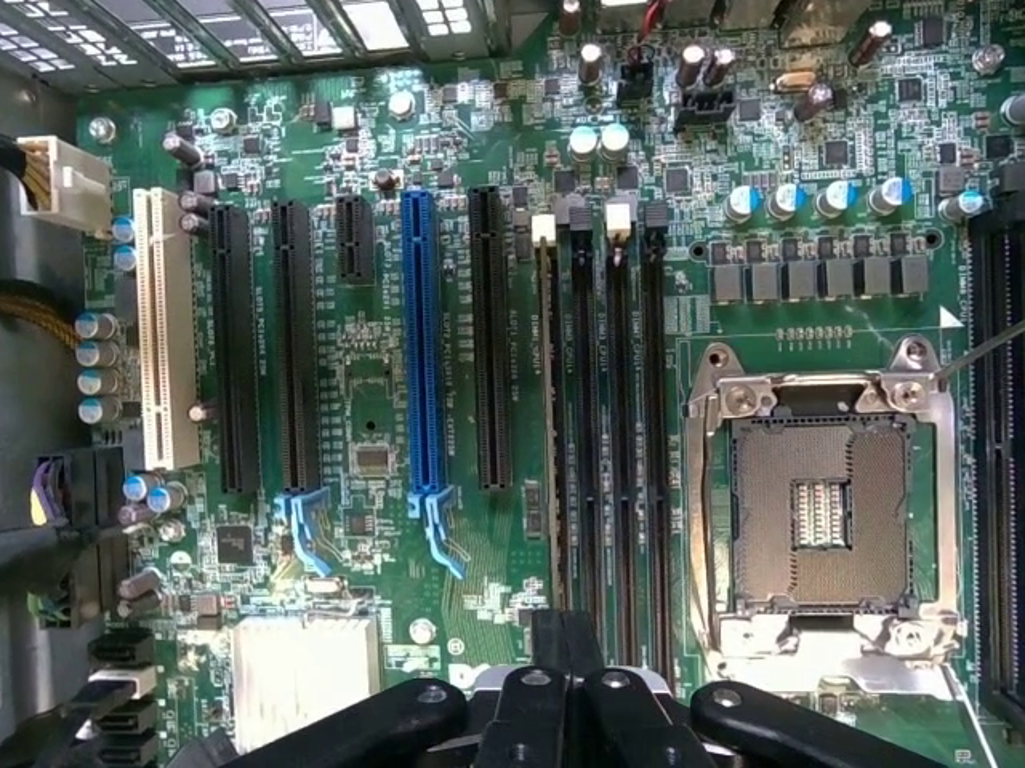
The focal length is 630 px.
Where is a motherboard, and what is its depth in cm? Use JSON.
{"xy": [582, 320], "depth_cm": 18.9}
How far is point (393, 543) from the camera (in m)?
0.200
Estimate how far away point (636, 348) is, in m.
0.189
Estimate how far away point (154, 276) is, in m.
0.191
